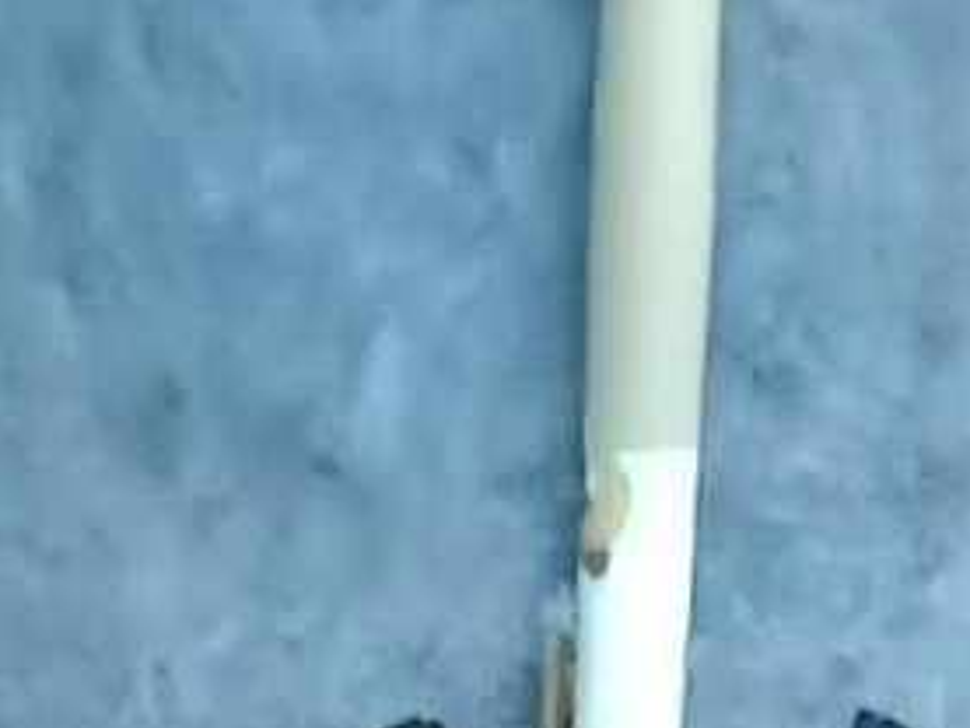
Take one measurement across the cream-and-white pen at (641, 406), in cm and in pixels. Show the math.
True size ≈ 1.1 cm
Edge pixels: (582, 403), (701, 410)
Size in pixels = √((701 - 582)² + (410 - 403)²) = 119 px
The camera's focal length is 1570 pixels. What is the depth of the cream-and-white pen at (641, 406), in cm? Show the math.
Depth = focal length · true size / size in pixels = 1570 · 1.1 / 119 = 14.5 cm
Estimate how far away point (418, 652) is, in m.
0.167
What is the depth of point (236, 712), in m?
0.170
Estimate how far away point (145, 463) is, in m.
0.159
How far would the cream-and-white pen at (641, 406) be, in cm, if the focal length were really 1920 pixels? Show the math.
Depth = focal length · true size / size in pixels = 1920 · 1.1 / 119 = 17.7 cm
